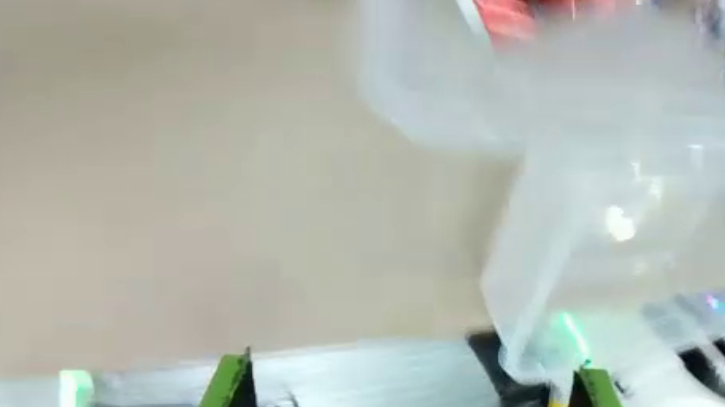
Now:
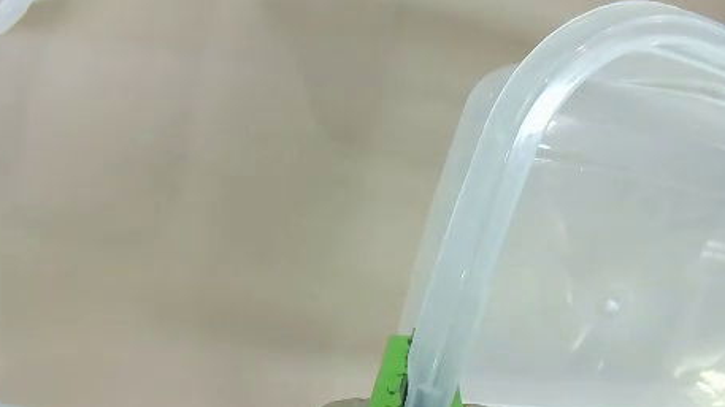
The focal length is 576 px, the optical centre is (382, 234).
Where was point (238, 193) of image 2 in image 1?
[170, 176]
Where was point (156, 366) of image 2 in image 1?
[134, 319]
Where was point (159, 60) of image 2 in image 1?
[76, 87]
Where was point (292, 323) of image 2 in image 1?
[237, 264]
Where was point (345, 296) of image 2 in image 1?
[276, 235]
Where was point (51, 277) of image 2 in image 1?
[32, 274]
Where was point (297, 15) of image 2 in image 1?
[187, 22]
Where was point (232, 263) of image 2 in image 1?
[177, 230]
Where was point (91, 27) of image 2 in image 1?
[9, 73]
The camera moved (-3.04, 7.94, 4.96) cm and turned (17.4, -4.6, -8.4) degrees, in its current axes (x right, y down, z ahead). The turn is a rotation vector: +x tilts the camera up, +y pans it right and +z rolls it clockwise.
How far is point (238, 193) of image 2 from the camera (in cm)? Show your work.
Same point in image 1: (170, 176)
Lens distortion: too large to triangulate
Estimated depth ~ 32.5 cm
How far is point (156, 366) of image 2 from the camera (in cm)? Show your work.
Same point in image 1: (134, 319)
Lens distortion: too large to triangulate
Estimated depth ~ 35.7 cm
